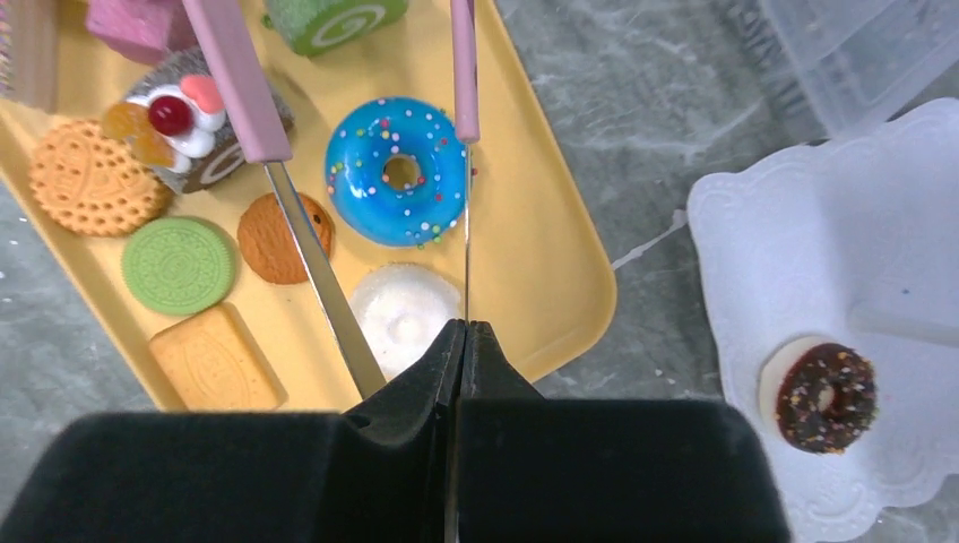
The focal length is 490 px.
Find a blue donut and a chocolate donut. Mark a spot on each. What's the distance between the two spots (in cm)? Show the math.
Blue donut: at (394, 127), depth ≈ 21.3 cm
Chocolate donut: at (820, 406), depth ≈ 28.9 cm
Difference in the image plane ≈ 27.8 cm
Depth difference = 28.9 - 21.3 = 7.6 cm
Distance = √(difference in the image plane² + depth difference²) = √(27.8² + 7.6²) = 28.8 cm
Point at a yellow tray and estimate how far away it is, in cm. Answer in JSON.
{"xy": [544, 285], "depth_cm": 26.5}
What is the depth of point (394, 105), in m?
0.214
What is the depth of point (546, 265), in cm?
26.4
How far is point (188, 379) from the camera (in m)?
0.222
